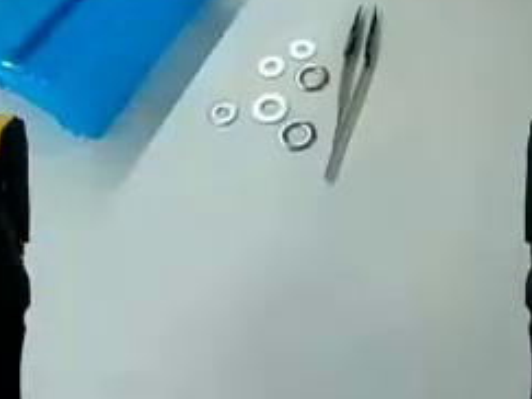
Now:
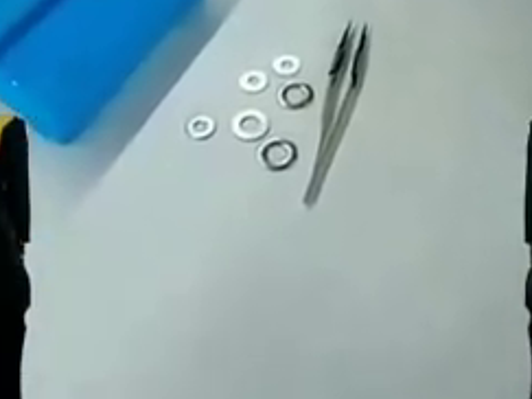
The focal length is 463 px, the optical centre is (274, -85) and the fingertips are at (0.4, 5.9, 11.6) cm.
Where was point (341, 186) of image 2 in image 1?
[358, 168]
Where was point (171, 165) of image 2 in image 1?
[195, 153]
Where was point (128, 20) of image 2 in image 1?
[147, 15]
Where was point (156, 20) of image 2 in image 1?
[174, 13]
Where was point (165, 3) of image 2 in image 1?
out of view
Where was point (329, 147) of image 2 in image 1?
[346, 125]
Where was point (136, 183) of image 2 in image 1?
[164, 171]
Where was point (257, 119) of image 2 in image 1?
[276, 103]
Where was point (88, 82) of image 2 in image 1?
[112, 76]
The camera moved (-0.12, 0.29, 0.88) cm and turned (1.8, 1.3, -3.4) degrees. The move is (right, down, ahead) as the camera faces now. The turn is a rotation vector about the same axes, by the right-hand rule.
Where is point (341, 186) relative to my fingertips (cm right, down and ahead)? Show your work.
Match in image 1: (358, 168)
Lens distortion: too large to triangulate
Depth ≈ 18.7 cm
Right of the camera ≈ 3.1 cm
Down from the camera ≈ 12.5 cm
Offset = (right, down, depth) − fingertips = (3.1, 12.5, 18.7) − (0.4, 5.9, 11.6) = (2.7, 6.6, 7.1) cm
Between the fingers? no
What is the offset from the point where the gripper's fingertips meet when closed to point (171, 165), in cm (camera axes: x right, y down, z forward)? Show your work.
Match in image 1: (195, 153)
Lens distortion: too large to triangulate
Depth ≈ 20.0 cm
Right of the camera ≈ -5.1 cm
Down from the camera ≈ 12.3 cm
Offset = (right, down, depth) − fingertips = (-5.1, 12.3, 20.0) − (0.4, 5.9, 11.6) = (-5.5, 6.4, 8.4) cm
Between the fingers? no
